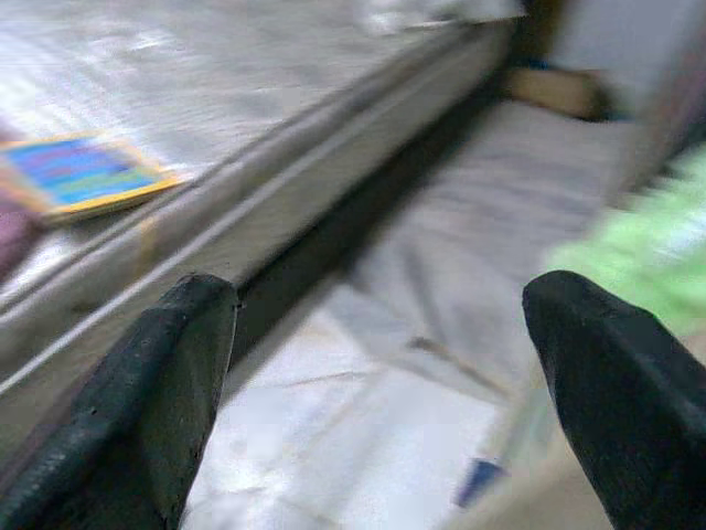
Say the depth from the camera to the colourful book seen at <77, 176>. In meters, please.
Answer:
0.515 m
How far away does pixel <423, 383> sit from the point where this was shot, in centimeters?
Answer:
85.0 cm
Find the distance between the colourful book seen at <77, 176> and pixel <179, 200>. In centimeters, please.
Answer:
11.1 cm
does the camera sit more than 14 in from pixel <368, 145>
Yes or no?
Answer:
yes
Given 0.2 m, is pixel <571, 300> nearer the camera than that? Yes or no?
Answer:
yes
